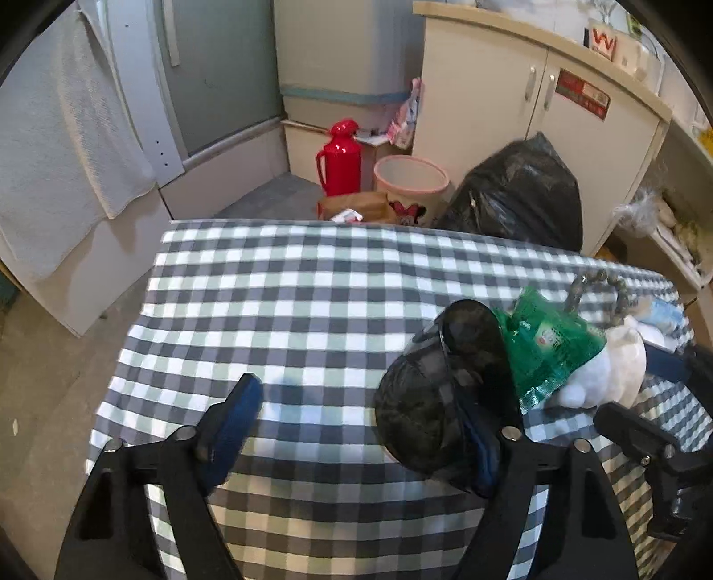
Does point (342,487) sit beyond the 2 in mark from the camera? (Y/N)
Y
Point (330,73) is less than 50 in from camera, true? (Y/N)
Y
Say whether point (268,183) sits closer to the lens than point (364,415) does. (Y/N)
N
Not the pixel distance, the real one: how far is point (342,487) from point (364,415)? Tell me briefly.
Measured in 3D, the distance from point (342,487) to point (364,415) is 1.4 in.
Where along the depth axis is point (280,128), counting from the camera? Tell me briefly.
Point (280,128) is at a depth of 38.7 in.
